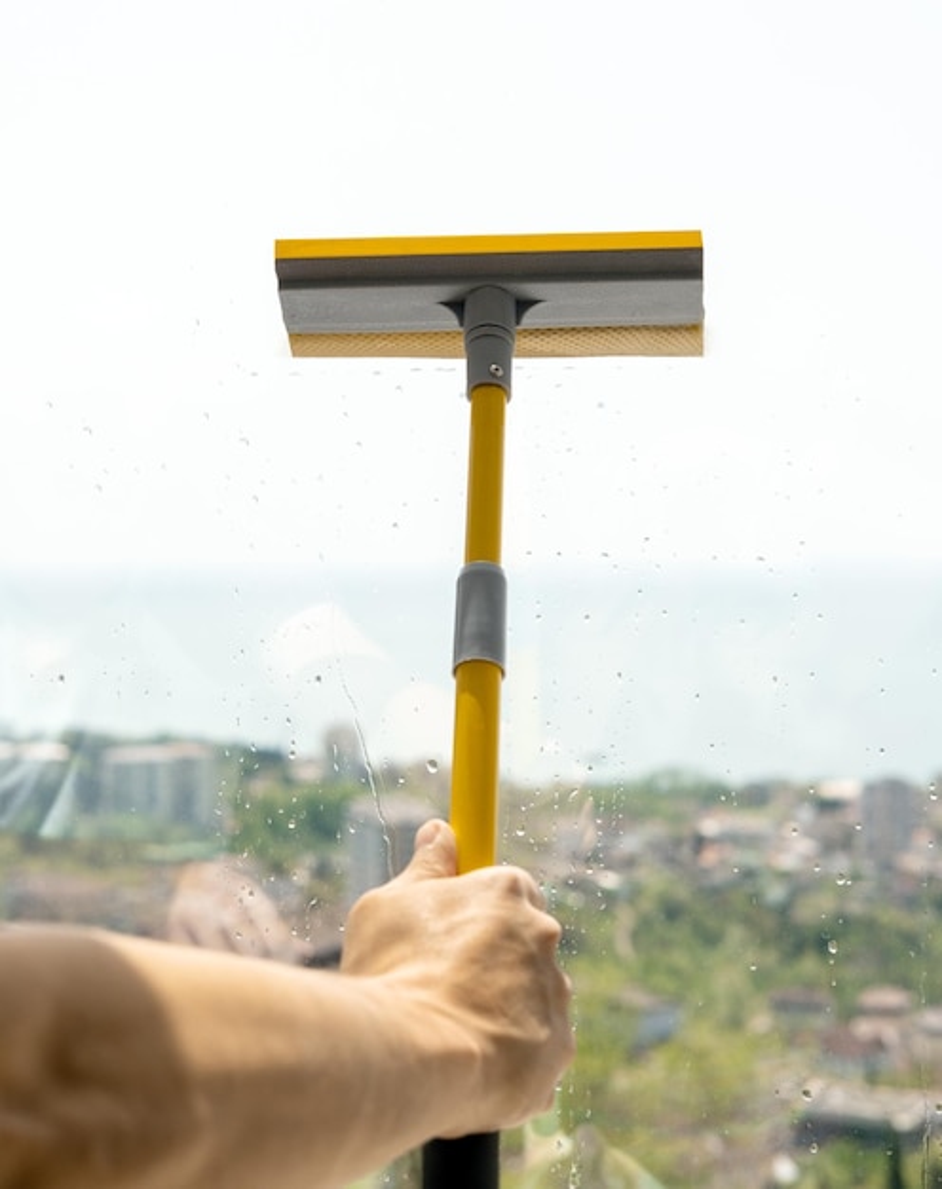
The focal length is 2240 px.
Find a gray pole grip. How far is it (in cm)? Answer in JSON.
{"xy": [481, 616], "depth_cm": 97.2}
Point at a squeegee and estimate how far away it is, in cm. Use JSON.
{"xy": [489, 331], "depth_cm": 104.4}
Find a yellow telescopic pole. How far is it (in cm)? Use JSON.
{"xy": [481, 673], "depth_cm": 96.4}
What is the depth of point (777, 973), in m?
1.110
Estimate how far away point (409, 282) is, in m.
1.050
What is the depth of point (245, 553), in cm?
118.3
